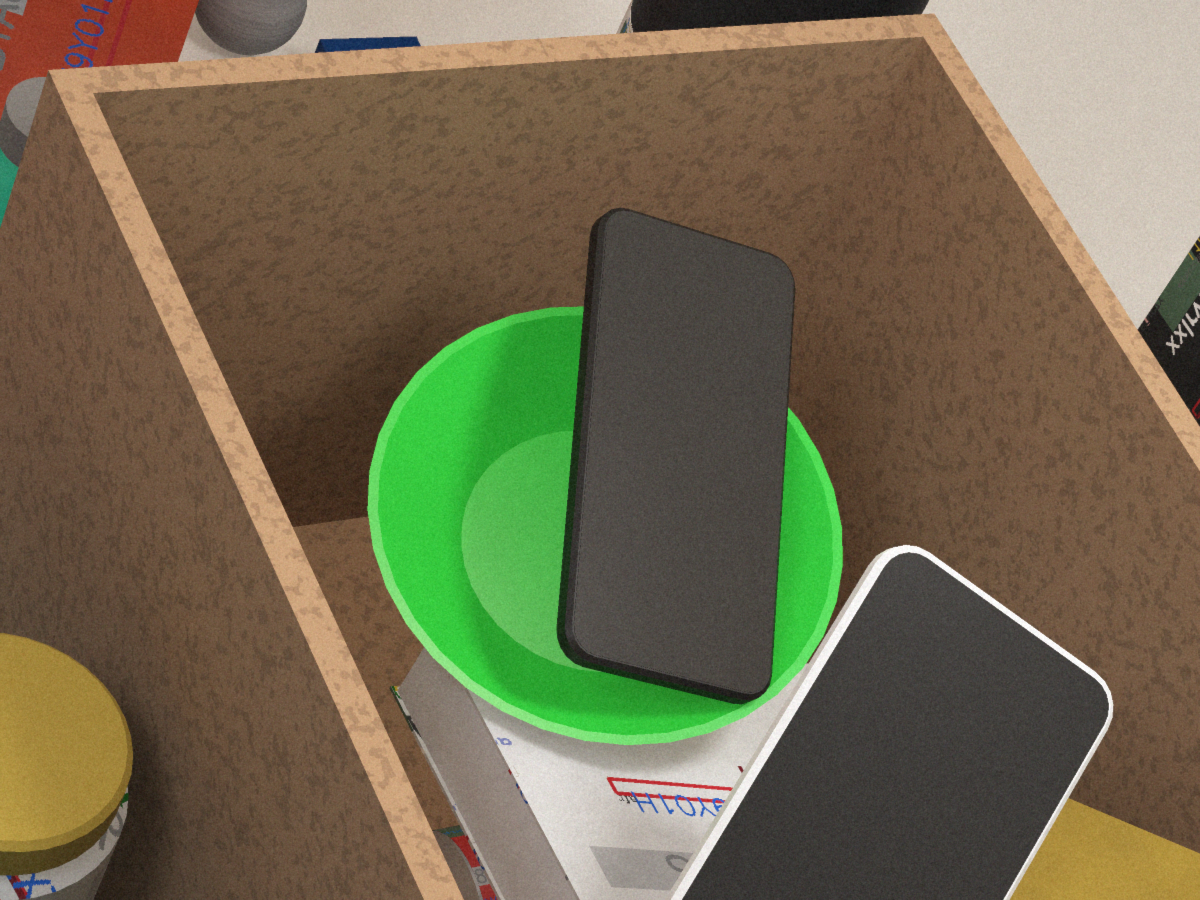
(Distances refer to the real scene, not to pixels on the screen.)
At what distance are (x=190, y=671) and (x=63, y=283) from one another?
0.120m

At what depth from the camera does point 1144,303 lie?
139.4 centimetres

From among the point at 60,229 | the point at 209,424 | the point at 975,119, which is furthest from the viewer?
the point at 975,119

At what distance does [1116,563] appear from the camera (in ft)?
3.403

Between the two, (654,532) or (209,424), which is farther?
(654,532)

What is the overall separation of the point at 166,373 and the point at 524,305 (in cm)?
23.2

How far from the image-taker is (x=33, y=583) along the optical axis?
1.002 meters

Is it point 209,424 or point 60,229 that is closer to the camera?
point 209,424

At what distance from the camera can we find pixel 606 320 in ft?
3.297

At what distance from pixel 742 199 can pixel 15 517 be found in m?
0.263

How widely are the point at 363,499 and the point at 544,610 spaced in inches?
6.39

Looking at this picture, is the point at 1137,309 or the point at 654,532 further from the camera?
the point at 1137,309

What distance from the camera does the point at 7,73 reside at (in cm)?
120.8

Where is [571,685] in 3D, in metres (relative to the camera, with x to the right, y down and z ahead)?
(-0.008, 0.068, 1.007)

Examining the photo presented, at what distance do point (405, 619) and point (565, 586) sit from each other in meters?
0.048

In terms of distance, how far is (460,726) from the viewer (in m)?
0.994

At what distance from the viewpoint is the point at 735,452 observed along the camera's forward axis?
39.91 inches

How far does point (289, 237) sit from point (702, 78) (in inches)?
5.34

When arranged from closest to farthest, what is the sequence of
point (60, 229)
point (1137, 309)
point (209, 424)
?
point (209, 424)
point (60, 229)
point (1137, 309)

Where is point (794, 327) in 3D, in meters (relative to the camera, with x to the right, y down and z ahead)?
(0.066, -0.041, 1.170)

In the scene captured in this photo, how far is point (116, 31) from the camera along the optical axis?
119.0cm

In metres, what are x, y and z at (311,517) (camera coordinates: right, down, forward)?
(-0.097, 0.023, 1.163)

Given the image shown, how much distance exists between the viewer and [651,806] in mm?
990
